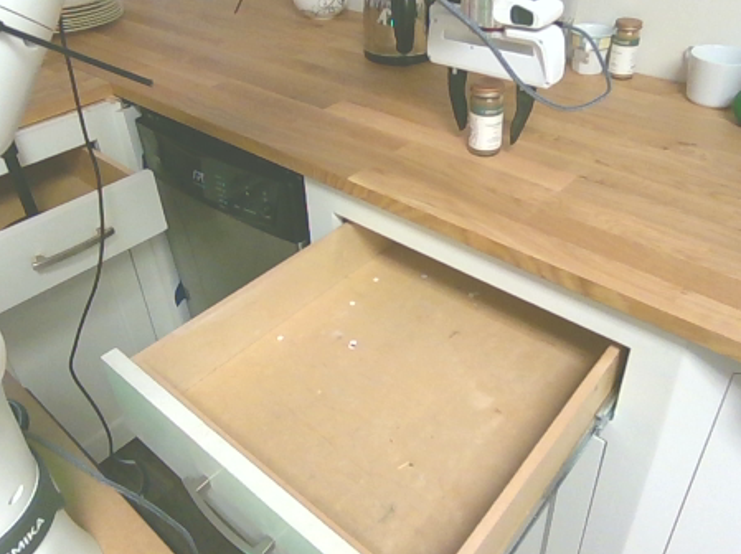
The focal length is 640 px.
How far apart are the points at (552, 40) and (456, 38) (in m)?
0.143
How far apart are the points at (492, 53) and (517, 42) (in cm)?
4.0
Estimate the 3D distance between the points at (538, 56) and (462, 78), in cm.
13.1
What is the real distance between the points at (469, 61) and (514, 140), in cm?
12.7
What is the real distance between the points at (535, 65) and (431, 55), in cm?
16.5
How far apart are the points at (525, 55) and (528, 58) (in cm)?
0.6
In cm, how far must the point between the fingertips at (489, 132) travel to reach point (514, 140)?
4.9
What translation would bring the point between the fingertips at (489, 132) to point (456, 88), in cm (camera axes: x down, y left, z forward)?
-6.3, 4.9, -1.2
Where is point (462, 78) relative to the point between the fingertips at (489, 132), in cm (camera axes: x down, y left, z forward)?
-7.4, 4.1, -2.7
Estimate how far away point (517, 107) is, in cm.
87.6
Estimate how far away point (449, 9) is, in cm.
88.3
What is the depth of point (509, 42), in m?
0.834
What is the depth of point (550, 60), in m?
0.802
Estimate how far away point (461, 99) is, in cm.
93.1
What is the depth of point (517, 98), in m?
0.869
